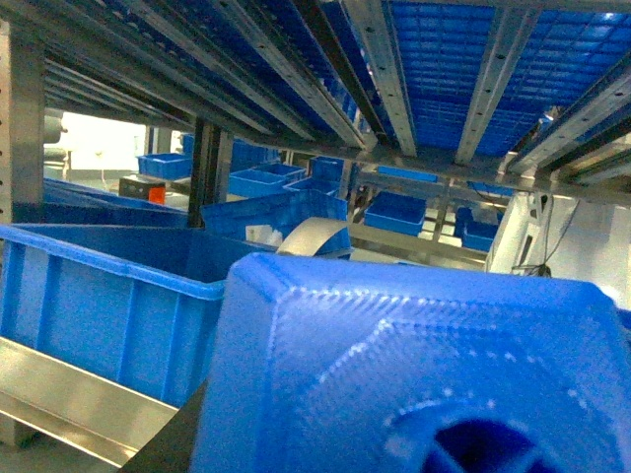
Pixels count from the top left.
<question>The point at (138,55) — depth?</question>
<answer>76.2 cm</answer>
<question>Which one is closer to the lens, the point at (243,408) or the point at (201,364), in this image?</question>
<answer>The point at (243,408)</answer>
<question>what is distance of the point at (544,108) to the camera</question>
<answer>70.7 cm</answer>
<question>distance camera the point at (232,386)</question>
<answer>6.6 cm</answer>
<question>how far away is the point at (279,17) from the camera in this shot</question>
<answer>57.8 cm</answer>
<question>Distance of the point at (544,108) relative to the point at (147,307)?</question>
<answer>72.8 cm</answer>
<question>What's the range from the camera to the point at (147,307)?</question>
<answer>47.5 cm</answer>
